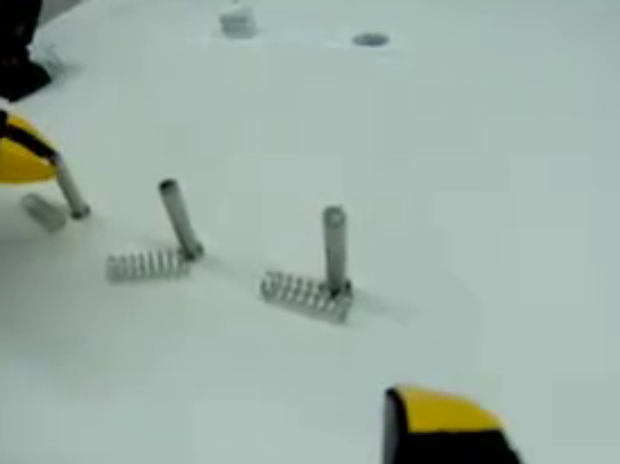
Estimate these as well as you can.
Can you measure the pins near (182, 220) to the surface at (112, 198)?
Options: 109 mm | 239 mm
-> 109 mm
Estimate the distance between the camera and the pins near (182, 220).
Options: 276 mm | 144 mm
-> 276 mm
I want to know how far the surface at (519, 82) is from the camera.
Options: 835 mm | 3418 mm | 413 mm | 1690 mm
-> 413 mm
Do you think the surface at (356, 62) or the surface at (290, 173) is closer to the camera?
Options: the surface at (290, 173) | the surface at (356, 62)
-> the surface at (290, 173)
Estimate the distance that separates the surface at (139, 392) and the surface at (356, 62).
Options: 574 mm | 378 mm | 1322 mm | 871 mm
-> 378 mm
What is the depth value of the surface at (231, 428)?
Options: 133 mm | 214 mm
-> 214 mm
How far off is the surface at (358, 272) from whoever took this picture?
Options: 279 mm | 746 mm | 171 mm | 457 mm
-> 279 mm
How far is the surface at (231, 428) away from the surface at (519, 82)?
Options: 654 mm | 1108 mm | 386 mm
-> 386 mm
